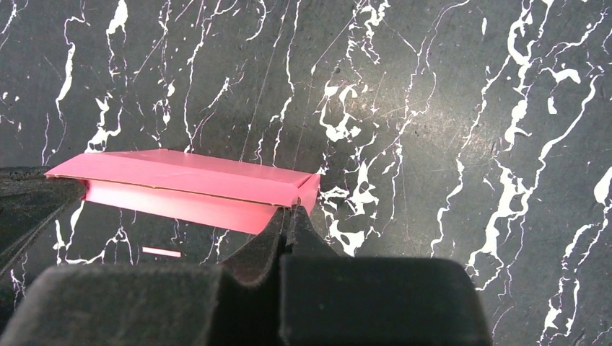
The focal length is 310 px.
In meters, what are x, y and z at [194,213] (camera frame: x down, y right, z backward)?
(0.020, -0.059, -0.164)

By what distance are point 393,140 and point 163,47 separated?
0.19 m

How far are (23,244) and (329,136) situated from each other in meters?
0.18

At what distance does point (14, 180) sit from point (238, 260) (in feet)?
0.46

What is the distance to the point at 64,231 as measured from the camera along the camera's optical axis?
27.8 centimetres

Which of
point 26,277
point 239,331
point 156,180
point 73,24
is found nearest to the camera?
point 239,331

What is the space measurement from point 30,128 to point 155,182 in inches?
7.74

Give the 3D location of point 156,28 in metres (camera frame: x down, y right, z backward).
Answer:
(-0.113, -0.115, -0.237)

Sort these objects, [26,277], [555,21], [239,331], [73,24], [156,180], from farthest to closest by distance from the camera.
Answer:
[26,277] > [73,24] > [555,21] > [156,180] > [239,331]

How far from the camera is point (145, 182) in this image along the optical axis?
0.530 ft

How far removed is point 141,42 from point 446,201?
10.23 inches

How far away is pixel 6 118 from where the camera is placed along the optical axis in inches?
10.59

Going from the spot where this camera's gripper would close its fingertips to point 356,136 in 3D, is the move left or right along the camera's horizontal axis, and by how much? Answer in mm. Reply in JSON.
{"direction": "right", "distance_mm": 44}

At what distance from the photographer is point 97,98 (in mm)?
253

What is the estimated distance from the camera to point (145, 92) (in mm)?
246

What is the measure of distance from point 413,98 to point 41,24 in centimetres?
29.9

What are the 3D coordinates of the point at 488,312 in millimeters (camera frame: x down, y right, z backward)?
(102, 136, -232)

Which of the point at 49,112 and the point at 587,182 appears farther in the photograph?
the point at 49,112

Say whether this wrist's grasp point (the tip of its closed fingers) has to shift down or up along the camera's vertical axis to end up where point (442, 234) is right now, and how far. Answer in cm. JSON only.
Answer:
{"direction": "down", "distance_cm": 2.5}

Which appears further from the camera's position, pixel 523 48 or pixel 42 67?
pixel 42 67

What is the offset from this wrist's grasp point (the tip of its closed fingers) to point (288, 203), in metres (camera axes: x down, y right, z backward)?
(-0.004, -0.001, -0.002)

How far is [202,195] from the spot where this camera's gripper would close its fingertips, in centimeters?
4.8

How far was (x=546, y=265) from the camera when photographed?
220 mm

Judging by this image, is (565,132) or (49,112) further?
(49,112)

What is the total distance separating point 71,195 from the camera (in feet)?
0.54

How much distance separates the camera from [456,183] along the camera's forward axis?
0.726ft

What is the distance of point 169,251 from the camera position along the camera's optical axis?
265 millimetres
